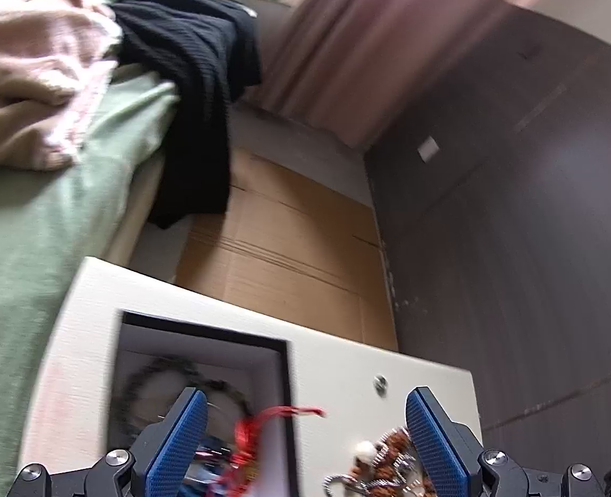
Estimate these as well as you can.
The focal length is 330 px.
How far from the camera would you say the black box at column 289, row 445 is?
16 cm

How far from the camera would you say the dark wall at column 568, row 227 is?
59 cm

How far from the camera would you say the black garment at column 196, row 94 is?
49 cm

How far from the camera would you say the spot at column 410, row 178 is?
123 cm

How far from the camera would you say the spot at column 384, row 454 is?
22 cm

